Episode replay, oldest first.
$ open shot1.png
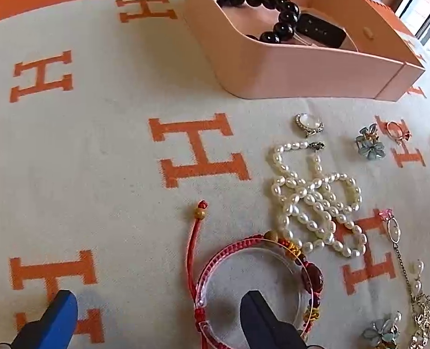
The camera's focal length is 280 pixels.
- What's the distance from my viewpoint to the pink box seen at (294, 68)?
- about 16.0 centimetres
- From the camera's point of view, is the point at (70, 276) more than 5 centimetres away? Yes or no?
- yes
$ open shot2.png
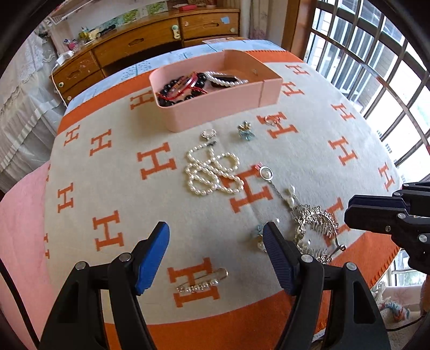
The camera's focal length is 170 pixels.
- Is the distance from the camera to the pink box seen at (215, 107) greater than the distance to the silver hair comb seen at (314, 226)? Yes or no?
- yes
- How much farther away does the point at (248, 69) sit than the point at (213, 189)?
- about 7.1 centimetres
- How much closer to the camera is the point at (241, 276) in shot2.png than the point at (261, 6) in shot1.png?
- 9.6 centimetres
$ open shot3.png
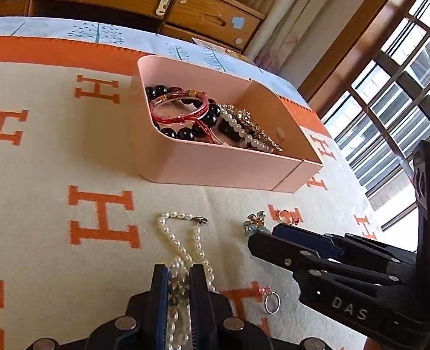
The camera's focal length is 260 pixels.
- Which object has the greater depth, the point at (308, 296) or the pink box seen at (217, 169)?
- the pink box seen at (217, 169)
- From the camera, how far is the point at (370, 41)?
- about 70.3 centimetres
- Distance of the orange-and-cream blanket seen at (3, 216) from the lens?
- about 12.3 centimetres
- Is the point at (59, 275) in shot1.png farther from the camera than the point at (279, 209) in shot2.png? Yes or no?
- no
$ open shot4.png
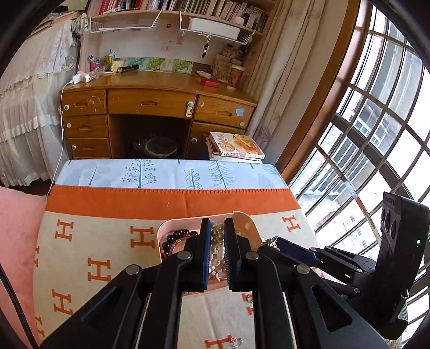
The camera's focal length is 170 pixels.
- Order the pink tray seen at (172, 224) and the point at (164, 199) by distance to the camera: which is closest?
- the pink tray seen at (172, 224)
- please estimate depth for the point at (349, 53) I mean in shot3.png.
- about 74.3 centimetres
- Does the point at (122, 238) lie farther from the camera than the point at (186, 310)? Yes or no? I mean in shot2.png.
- yes
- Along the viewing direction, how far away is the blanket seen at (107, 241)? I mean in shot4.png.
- about 24.2 centimetres
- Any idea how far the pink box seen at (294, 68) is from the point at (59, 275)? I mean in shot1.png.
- about 17.2 centimetres
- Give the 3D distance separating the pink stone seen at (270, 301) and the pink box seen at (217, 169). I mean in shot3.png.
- about 11.1 centimetres
